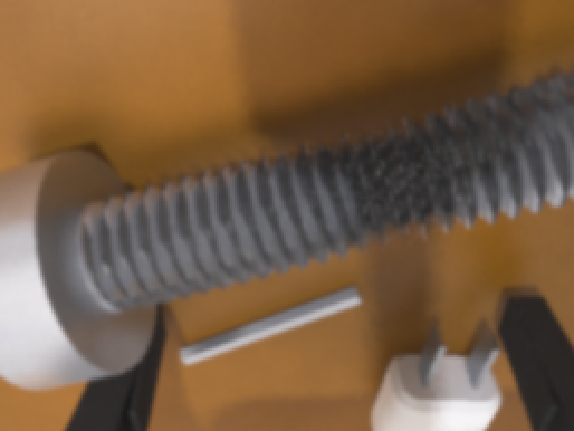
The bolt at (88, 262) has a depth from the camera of 0.092 metres.
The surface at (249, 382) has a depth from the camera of 0.163 metres.
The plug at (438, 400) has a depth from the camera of 0.144 metres.
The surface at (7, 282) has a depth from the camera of 0.084 metres.
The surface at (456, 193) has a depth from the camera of 0.084 metres.
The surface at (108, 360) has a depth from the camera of 0.095 metres.
